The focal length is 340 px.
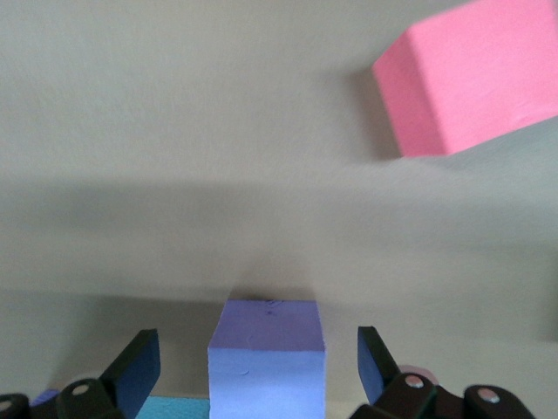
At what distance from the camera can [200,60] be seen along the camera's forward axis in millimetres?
202

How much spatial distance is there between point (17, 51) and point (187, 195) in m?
0.133

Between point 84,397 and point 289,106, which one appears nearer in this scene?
point 84,397

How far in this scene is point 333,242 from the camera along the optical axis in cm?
21.6

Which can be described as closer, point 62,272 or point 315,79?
point 315,79

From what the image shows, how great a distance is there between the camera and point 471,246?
216 millimetres

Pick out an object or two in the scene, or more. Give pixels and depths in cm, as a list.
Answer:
- red cube (471, 78): 14.5 cm

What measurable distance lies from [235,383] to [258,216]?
9.7cm

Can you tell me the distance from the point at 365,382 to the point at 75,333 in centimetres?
20.0

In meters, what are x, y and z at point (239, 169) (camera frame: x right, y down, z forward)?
(-0.026, -0.026, 0.211)

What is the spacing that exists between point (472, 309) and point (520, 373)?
0.058 m

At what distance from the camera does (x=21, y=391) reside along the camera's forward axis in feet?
0.778

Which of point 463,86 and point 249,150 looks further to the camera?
point 249,150

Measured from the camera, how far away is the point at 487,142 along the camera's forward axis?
8.13 inches

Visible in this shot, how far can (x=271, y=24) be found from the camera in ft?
0.650

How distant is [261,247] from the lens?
0.715 feet

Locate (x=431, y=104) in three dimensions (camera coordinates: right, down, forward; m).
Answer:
(0.066, -0.047, 0.148)

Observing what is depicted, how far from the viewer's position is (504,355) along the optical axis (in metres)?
0.226
